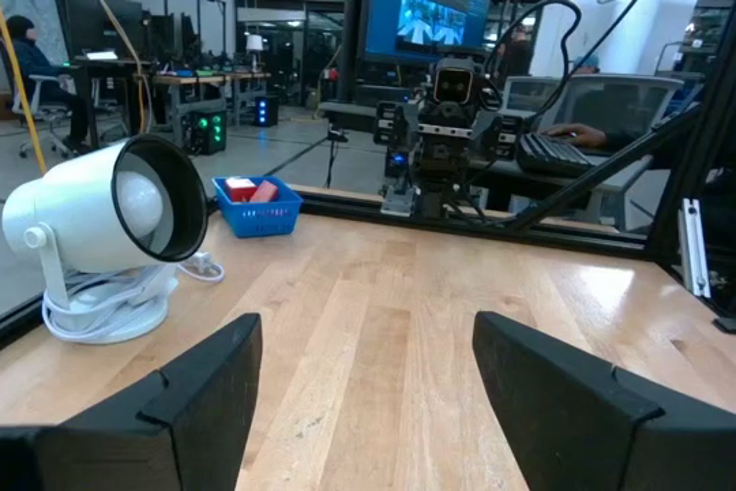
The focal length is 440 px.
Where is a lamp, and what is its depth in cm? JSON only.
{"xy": [108, 217], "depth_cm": 32.7}
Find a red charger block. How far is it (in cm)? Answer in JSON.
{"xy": [265, 195], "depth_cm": 69.4}
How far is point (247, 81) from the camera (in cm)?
509.9
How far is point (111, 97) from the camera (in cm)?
434.2
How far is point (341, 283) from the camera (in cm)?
55.2
